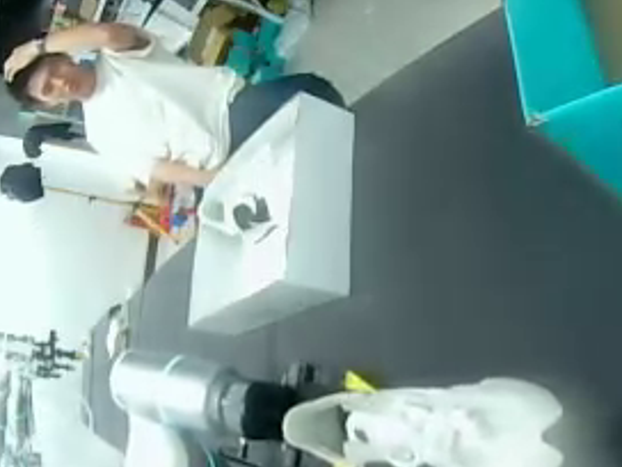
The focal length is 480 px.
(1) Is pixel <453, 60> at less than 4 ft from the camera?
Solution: Yes.
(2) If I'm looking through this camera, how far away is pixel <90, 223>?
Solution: 16.2 ft.
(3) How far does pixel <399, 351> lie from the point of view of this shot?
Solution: 1.7 ft.
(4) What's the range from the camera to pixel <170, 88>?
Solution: 4.7 ft.
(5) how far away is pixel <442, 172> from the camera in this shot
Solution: 1.8 ft.
